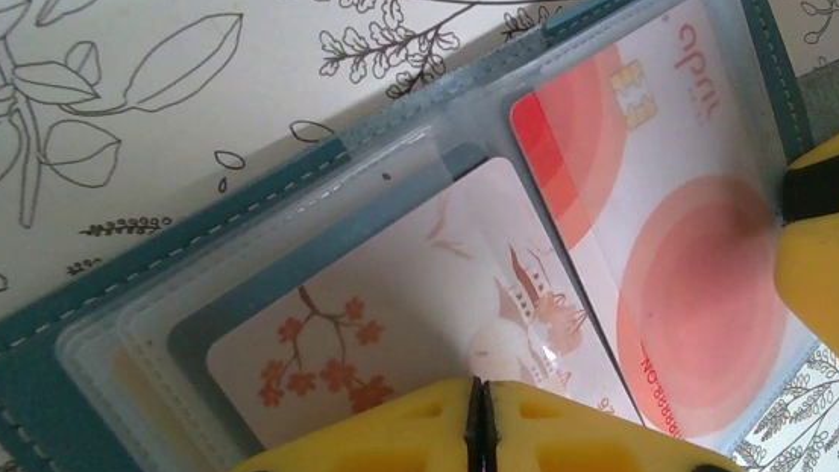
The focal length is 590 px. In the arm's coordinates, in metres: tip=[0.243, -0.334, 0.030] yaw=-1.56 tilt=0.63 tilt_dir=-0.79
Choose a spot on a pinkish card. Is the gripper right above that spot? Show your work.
Pinkish card: pixel (458, 290)
Where the gripper would land: (443, 376)
Error right in the picture: about -0.002 m
Error up in the picture: about 0.018 m
Picture right, in the arm's axes = (cos(yaw), sin(yaw)) = (cos(-1.56), sin(-1.56)) = (0.011, -1.000)
Picture up, in the arm's axes = (-sin(yaw), cos(yaw)) = (1.000, 0.011)
Move = error right * picture right + error up * picture up = -0.002 * (0.011, -1.000) + 0.018 * (1.000, 0.011) = (0.018, 0.002) m
Target = tip + move = (0.243, -0.334) + (0.018, 0.002) = (0.261, -0.332) m
Distance to move = sqrt(0.018^2 + 0.002^2) = 0.018 m
Lined up (within 0.02 m)? 0.018 < 0.02, so yes
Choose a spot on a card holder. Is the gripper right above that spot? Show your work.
Card holder: pixel (111, 407)
Where the gripper would land: (443, 376)
Error right in the picture: about -0.051 m
Error up in the picture: about 0.007 m (as if seen from straight overhead; perspective puts the point's pixel below the landing spot)
Picture right, in the arm's axes = (cos(yaw), sin(yaw)) = (cos(-1.56), sin(-1.56)) = (0.011, -1.000)
Picture up, in the arm's axes = (-sin(yaw), cos(yaw)) = (1.000, 0.011)
Move = error right * picture right + error up * picture up = -0.051 * (0.011, -1.000) + 0.007 * (1.000, 0.011) = (0.006, 0.051) m
Target = tip + move = (0.243, -0.334) + (0.006, 0.051) = (0.249, -0.283) m
Distance to move = sqrt(0.006^2 + 0.051^2) = 0.051 m
Lined up (within 0.02 m)? 0.051 >= 0.02, so no
